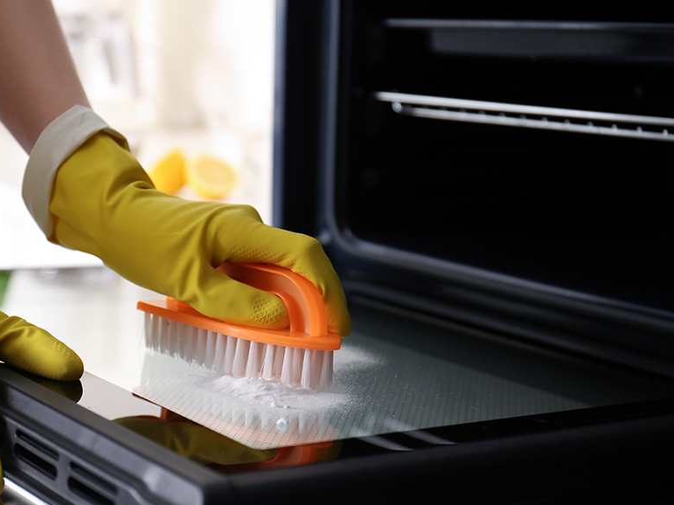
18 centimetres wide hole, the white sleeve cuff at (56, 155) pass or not Yes.
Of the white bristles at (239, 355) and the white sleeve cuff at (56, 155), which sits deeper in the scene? The white sleeve cuff.
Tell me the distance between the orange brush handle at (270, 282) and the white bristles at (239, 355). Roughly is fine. 6 centimetres.
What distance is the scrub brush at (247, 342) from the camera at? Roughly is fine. 92 centimetres.
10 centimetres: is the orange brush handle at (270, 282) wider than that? No.
